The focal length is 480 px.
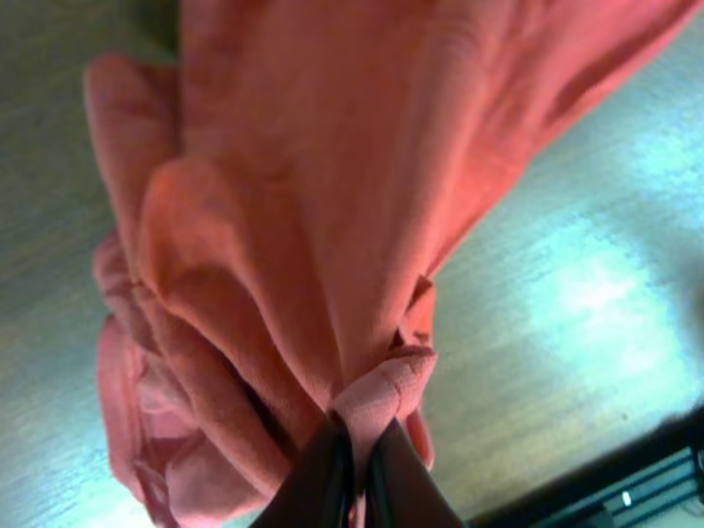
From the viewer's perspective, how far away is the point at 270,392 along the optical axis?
23.5cm

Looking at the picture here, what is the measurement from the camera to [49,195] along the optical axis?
264 millimetres

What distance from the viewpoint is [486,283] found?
318 mm

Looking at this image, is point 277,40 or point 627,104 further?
point 627,104

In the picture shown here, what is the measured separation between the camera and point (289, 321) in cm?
22.7

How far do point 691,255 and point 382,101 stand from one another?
255 mm

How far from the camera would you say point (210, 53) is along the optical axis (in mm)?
246

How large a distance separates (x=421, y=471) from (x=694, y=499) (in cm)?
45.5

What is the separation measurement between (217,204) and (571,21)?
22.3cm

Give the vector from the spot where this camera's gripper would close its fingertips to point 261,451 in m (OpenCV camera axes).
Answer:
(-0.046, 0.059, 0.142)

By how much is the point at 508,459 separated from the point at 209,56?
34.8cm

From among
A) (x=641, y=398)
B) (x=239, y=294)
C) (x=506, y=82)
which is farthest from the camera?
(x=641, y=398)

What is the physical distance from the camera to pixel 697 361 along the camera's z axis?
0.364 m

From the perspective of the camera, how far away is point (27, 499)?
321 millimetres

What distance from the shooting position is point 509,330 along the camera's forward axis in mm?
332

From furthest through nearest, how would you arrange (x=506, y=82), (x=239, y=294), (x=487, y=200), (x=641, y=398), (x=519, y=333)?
(x=641, y=398) → (x=519, y=333) → (x=487, y=200) → (x=506, y=82) → (x=239, y=294)

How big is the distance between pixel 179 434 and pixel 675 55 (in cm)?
38.4

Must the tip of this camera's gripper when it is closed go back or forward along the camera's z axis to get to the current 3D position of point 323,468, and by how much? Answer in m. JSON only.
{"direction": "back", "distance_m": 0.027}

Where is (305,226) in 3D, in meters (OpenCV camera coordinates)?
(-0.024, -0.019, 0.249)

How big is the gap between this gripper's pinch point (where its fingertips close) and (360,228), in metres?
0.156

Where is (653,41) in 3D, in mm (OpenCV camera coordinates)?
(181, -133, 278)

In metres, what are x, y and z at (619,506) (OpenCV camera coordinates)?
(0.219, 0.199, 0.380)

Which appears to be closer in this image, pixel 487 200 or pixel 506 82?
pixel 506 82

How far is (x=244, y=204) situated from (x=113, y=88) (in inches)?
3.43

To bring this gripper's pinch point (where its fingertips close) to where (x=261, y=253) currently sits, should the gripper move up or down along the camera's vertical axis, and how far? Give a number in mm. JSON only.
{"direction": "up", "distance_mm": 39}

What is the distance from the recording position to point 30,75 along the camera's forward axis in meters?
0.245

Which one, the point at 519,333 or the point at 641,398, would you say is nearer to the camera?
the point at 519,333
